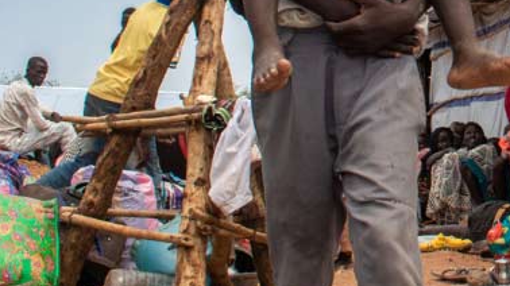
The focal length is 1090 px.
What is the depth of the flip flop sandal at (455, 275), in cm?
758.8
